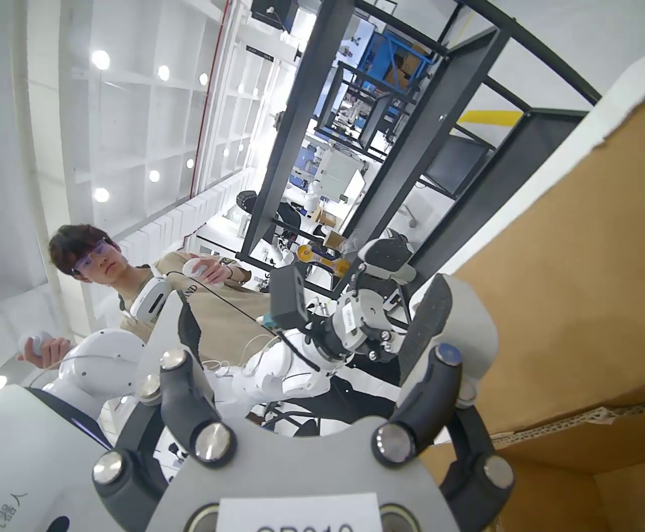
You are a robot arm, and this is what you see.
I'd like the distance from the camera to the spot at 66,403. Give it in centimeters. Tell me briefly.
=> Estimated at 33.4 centimeters.
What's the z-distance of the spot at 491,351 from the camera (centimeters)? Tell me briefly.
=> The depth is 7.6 centimeters.
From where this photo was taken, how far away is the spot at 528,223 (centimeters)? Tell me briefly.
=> 15.6 centimeters from the camera.
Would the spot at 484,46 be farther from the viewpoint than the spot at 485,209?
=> No
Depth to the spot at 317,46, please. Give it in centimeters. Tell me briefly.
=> 48.0 centimeters.
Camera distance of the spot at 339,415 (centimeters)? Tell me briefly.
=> Looks like 83.2 centimeters.
